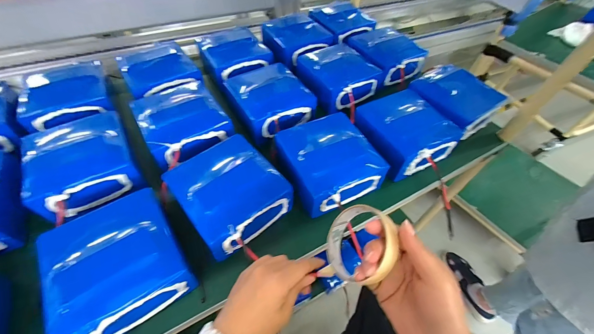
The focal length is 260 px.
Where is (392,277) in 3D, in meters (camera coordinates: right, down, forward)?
(0.098, 0.114, 0.267)

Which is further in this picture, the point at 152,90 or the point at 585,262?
the point at 152,90

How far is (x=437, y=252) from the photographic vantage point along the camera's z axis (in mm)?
1083

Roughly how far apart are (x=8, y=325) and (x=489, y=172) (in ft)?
5.201

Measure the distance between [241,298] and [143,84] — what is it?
47.6 centimetres

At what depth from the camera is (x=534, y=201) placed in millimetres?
1132

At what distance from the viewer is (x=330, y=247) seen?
308mm

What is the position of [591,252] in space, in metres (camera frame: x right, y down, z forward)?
(0.389, 0.113, 0.344)

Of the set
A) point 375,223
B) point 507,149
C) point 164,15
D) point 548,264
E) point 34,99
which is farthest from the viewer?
point 164,15

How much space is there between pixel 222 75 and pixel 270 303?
48.0cm

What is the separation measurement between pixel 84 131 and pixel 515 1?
0.817m

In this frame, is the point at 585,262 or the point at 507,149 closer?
the point at 585,262

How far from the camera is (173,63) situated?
563 millimetres

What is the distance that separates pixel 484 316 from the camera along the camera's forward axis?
0.903 meters

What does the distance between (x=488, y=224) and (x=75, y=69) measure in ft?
4.432

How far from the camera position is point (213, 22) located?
1.474 m

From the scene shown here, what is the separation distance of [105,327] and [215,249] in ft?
0.435

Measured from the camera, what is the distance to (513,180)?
1179 millimetres

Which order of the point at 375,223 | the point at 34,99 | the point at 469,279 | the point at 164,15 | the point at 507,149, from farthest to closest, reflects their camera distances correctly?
the point at 164,15
the point at 507,149
the point at 469,279
the point at 34,99
the point at 375,223

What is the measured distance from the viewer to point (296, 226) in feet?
1.453

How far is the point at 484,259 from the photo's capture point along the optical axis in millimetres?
1037

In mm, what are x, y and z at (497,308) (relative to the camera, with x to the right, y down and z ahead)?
(632, 446, 820)

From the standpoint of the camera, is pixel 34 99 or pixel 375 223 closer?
pixel 375 223
